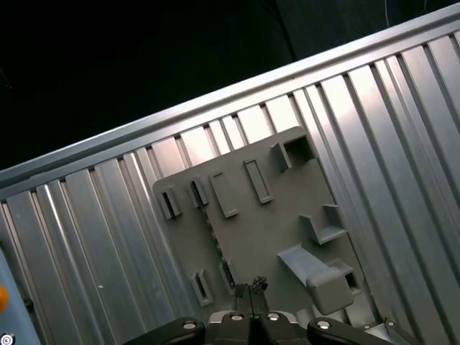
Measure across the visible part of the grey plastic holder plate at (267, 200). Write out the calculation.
Real size ≈ 20.1 cm
Edges: (184, 269), (338, 209)
Size in pixels = √((338 - 184)² + (269 - 209)²) = 165 px
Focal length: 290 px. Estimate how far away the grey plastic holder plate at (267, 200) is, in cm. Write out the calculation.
Distance = focal length × real size / size in pixels = 290 × 20.1 / 165 = 35.3 cm
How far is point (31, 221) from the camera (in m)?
0.362
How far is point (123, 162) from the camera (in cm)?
37.3
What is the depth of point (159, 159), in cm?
36.9
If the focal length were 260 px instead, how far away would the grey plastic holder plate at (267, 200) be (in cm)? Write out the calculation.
Distance = focal length × real size / size in pixels = 260 × 20.1 / 165 = 31.7 cm
